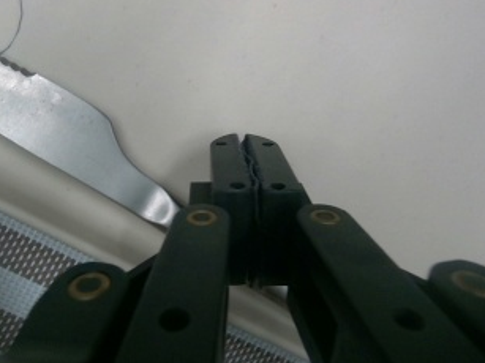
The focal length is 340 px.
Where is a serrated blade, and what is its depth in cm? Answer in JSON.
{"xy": [19, 103], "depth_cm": 10.2}
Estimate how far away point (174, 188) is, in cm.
10.9
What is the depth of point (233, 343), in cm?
11.2
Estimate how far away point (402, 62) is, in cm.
12.2
